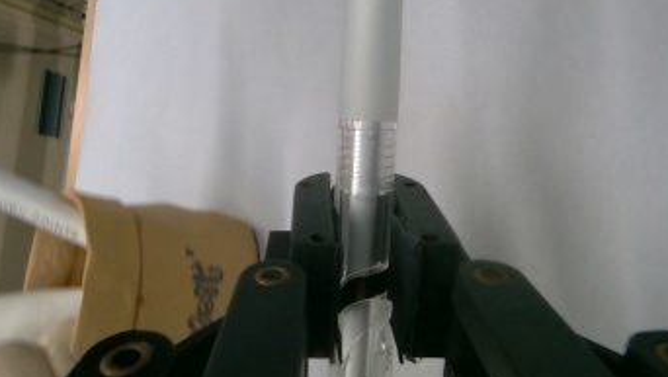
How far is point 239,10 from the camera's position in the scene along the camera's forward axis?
0.775ft

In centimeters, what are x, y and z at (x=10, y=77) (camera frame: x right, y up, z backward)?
(-98.0, 33.8, -121.2)

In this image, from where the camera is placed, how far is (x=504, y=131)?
0.433 feet

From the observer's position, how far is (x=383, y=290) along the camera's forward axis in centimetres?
8.8

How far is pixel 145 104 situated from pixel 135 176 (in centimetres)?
5.3

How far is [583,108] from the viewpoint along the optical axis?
0.119 m

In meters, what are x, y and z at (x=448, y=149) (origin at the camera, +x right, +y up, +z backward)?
(0.038, 0.013, -0.143)

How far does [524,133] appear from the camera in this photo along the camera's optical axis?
128 millimetres

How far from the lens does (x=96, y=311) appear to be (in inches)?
5.25

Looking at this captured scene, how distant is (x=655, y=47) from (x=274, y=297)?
0.373 ft

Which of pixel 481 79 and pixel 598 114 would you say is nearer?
pixel 598 114

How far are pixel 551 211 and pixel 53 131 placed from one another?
60.36 inches

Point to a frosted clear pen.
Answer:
(370, 98)

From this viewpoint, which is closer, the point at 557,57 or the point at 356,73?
the point at 356,73

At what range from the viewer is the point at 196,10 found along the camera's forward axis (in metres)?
0.269

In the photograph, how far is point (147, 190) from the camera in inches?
10.92

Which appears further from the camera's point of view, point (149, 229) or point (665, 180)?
point (149, 229)

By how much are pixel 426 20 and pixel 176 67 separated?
0.184 m
